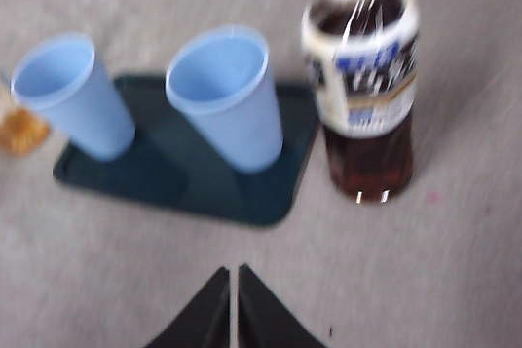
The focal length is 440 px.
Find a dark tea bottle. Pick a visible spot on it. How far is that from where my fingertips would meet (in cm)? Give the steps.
Where the fingertips would meet: at (235, 280), depth ≈ 12.3 cm
Dark tea bottle: at (361, 27), depth ≈ 22.6 cm
Forward = object depth − fingertip depth = 22.6 − 12.3 = 10.3 cm
Right of the fingertips ≈ 6.6 cm
Down from the fingertips ≈ -10.5 cm
Distance = √(forward² + right² + down²) = √(10.3² + 6.6² + (-10.5)²) = 16.1 cm
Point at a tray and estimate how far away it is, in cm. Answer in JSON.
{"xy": [170, 169], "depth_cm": 43.1}
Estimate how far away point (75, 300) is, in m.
0.388
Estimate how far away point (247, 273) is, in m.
0.116
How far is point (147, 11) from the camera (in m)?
0.585
